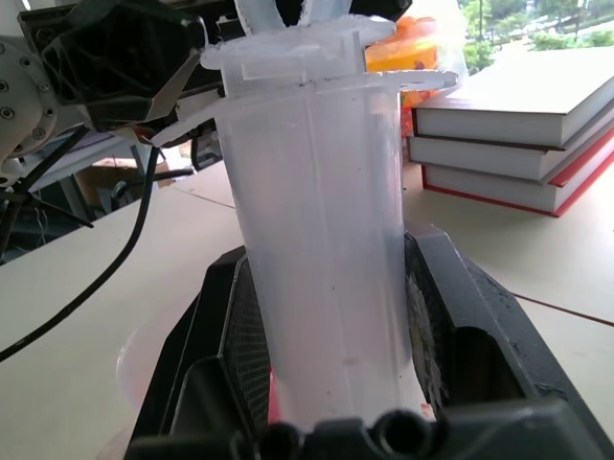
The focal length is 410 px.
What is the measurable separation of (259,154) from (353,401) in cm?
5.7

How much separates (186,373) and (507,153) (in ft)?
1.29

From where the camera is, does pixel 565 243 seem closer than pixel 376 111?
No

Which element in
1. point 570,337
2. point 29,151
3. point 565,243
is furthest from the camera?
point 565,243

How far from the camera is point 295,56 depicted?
7.1cm

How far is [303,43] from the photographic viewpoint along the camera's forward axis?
0.230 feet

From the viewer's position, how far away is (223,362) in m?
0.06

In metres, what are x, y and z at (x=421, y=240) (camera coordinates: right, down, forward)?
(0.022, 0.002, 0.082)

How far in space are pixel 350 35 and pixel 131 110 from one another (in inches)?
3.09

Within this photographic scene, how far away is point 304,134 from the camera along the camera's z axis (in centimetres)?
7.2

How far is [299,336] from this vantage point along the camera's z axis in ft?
0.28

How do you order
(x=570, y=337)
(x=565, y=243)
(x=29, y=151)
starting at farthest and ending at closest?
1. (x=565, y=243)
2. (x=570, y=337)
3. (x=29, y=151)

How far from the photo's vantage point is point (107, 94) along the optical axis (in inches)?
4.62

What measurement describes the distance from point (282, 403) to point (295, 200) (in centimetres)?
4.9

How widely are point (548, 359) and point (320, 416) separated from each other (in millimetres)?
51

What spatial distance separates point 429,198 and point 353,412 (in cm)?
43.4

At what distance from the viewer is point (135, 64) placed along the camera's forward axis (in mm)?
115

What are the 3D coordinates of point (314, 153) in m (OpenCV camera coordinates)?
(0.001, -0.013, 0.073)

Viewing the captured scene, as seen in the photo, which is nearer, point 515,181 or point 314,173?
point 314,173

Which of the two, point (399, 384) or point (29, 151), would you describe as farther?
point (29, 151)

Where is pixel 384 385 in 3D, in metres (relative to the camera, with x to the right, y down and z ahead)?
(0.017, 0.034, 0.090)

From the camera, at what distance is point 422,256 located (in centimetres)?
7.8

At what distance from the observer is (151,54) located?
11.4 centimetres
